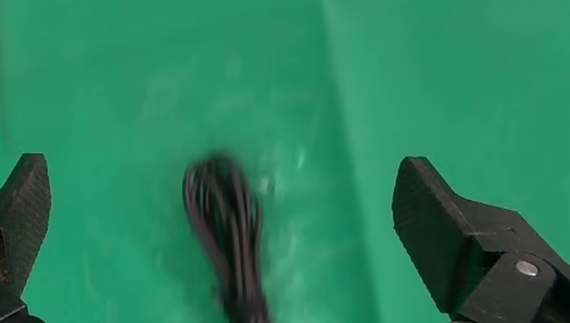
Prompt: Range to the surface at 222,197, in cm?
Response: 32.0 cm

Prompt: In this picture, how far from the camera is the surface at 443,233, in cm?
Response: 13.5 cm

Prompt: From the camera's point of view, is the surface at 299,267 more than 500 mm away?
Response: no

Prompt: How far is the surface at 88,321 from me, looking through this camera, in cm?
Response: 33.8 cm

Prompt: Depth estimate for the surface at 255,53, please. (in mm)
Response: 320 mm

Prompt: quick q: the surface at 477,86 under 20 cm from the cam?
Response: no

